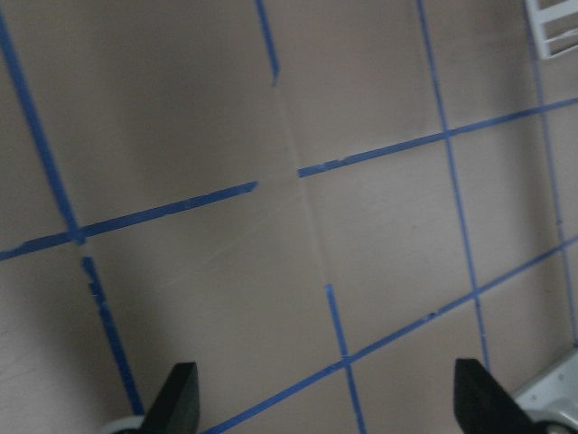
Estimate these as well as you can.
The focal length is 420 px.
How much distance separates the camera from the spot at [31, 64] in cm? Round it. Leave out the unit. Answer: 35
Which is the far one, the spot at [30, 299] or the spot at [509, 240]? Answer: spot at [509, 240]
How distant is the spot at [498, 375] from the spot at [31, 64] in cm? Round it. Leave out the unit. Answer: 74
